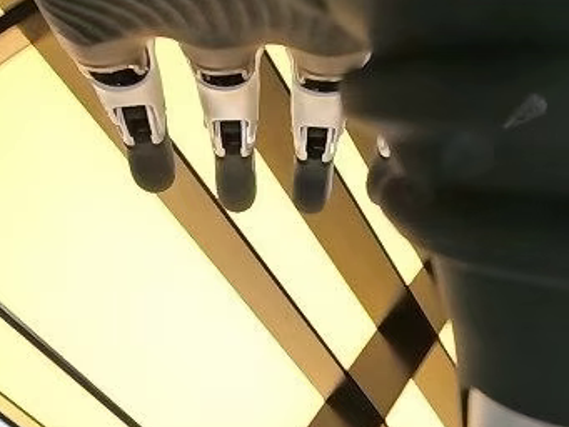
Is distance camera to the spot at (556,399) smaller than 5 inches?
Yes

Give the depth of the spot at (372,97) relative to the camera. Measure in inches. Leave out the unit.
2.6

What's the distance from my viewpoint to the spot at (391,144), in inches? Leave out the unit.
2.7

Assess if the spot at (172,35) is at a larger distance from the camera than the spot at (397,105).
Yes

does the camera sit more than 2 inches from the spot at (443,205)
Yes

